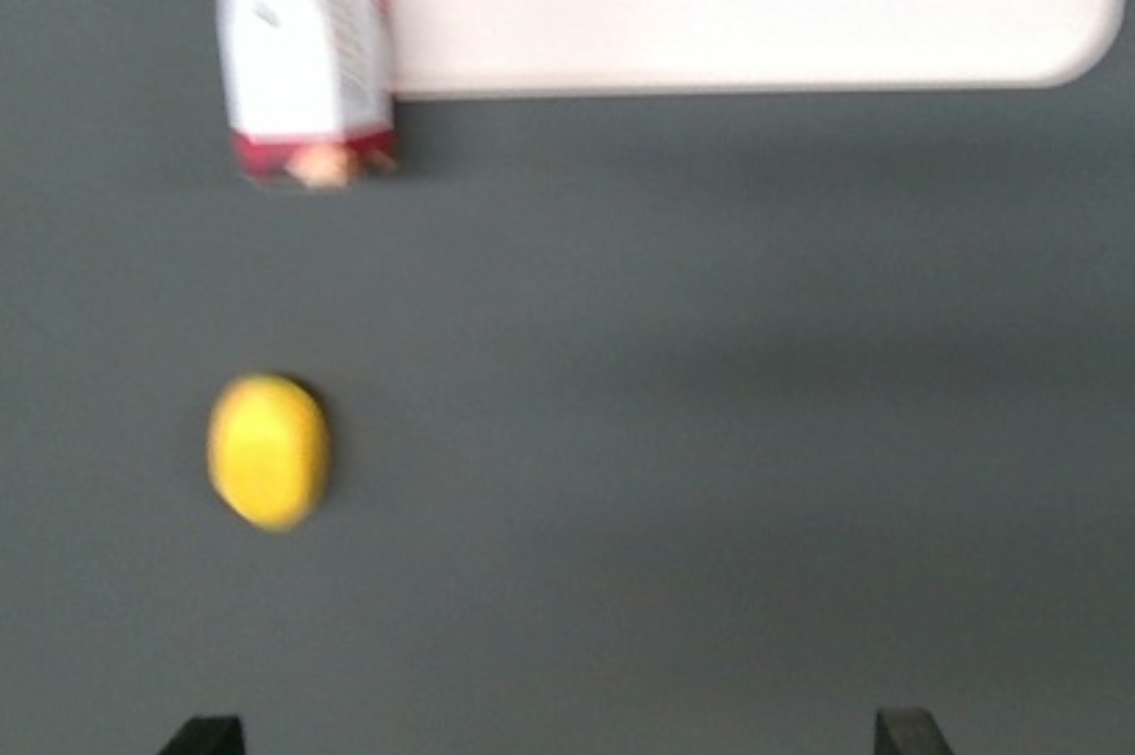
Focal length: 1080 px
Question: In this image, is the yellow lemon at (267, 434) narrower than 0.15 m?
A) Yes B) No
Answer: A)

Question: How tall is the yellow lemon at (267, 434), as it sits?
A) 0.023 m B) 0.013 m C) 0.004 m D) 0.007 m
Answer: A)

